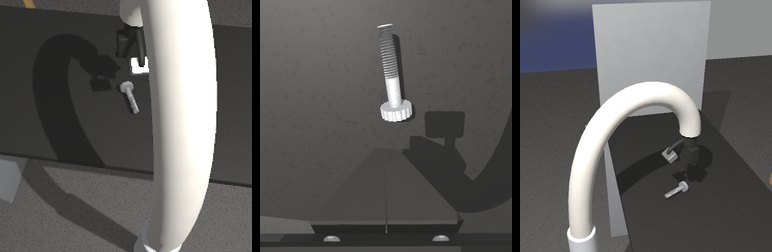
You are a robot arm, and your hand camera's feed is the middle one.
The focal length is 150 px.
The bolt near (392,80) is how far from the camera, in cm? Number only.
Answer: 15.8
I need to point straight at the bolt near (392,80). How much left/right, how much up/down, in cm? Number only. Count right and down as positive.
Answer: (0.7, -2.6)
